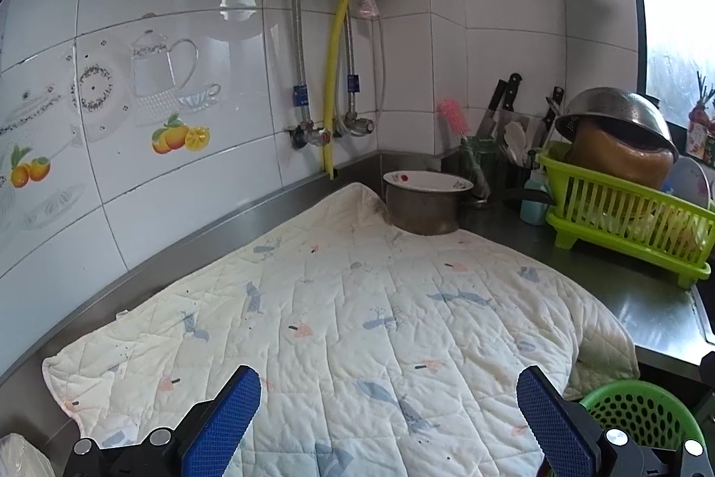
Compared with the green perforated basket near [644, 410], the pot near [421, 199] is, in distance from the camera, farther.
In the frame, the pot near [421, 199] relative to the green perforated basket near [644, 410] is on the left.
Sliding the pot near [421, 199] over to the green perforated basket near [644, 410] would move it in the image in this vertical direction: down.
